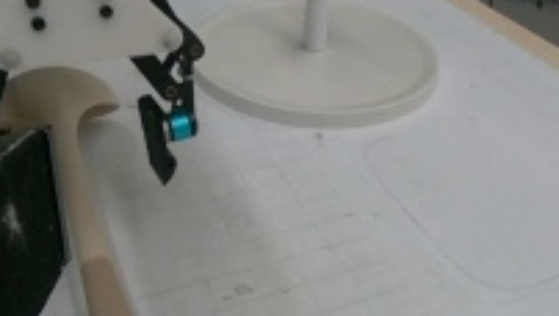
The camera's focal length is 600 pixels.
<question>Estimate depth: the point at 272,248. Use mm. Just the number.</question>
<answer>330</answer>
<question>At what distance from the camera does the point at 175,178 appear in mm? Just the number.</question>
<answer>373</answer>
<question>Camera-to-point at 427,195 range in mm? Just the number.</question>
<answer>373</answer>
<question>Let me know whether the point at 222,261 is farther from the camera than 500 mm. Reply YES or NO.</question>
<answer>NO</answer>
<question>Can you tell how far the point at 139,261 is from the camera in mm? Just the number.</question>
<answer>317</answer>
